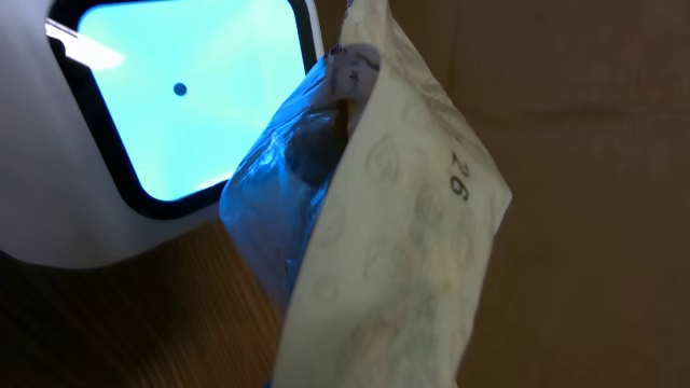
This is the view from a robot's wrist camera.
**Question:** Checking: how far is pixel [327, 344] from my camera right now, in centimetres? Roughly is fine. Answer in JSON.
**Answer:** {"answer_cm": 6}

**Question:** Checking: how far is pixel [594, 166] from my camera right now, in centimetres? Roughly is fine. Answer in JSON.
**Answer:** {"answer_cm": 18}

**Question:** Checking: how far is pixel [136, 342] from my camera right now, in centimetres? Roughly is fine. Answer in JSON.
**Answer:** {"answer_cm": 18}

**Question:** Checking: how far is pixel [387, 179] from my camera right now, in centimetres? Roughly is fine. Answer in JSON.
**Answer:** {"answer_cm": 7}

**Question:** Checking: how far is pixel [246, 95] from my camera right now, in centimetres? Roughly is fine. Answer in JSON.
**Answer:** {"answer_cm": 13}

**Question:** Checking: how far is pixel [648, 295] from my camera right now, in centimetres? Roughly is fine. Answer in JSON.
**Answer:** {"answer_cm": 20}

